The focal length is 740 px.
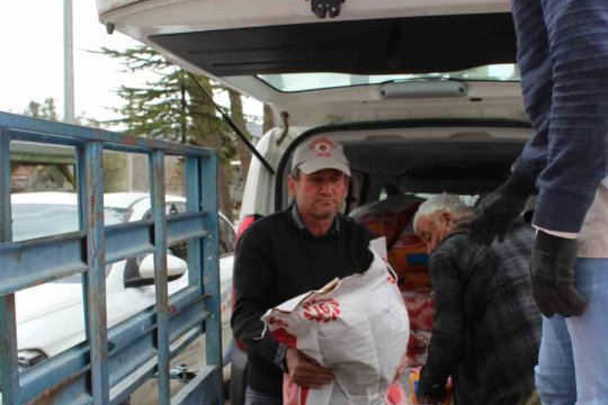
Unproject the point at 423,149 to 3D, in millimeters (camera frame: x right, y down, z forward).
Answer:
(773, -343, 4736)

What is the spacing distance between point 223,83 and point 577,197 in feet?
7.83

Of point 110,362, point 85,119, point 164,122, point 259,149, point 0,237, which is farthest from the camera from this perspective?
point 85,119

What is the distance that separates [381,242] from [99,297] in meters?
1.48

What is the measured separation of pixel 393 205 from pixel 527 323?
1.92m

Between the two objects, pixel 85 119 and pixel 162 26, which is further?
pixel 85 119

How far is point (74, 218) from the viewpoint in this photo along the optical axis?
500 cm

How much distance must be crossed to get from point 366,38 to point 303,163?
572 mm

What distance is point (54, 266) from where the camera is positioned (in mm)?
1814

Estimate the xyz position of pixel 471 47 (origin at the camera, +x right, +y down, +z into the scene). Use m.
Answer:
(0.69, -0.64, 3.07)

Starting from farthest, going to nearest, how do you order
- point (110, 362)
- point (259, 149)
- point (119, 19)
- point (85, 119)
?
point (85, 119) > point (259, 149) > point (119, 19) > point (110, 362)

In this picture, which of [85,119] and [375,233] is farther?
[85,119]

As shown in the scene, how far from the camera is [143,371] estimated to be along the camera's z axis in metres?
2.43

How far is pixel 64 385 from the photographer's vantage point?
6.16ft

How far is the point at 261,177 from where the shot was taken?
402cm

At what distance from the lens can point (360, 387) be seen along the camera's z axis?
2.65 m

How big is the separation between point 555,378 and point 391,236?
8.44 ft

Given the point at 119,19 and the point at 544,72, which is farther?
the point at 119,19

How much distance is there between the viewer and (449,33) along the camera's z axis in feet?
9.36

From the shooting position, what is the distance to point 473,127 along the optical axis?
3.97m

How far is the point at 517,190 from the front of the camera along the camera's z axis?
206 centimetres

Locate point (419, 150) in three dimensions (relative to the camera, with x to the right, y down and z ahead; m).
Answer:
(0.75, -0.34, 4.77)

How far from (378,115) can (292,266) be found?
4.41ft
